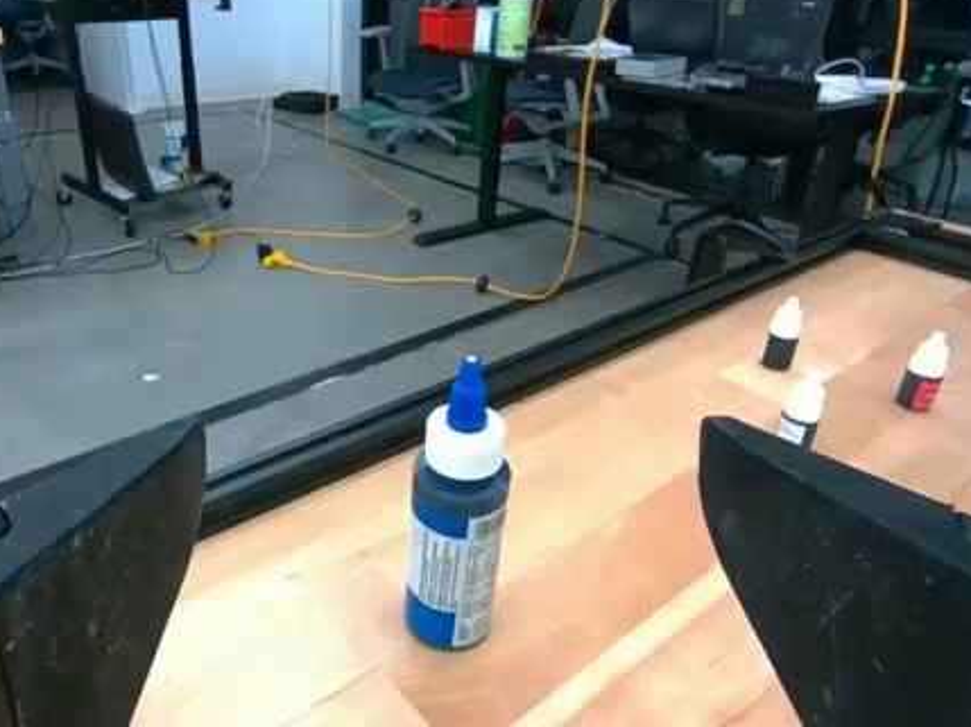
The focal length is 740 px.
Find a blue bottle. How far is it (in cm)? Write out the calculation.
Position in the image: (456, 524)
Endpoints: (413, 499), (505, 506)
Size in the image = √((505 - 413)² + (506 - 499)²) = 92 px
Actual size ≈ 3.2 cm
Depth = focal length · actual size / size in the image = 740 · 3.2 / 92 = 25.7 cm
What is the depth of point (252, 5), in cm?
442.7
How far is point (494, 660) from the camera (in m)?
0.278
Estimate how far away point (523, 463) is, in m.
0.387
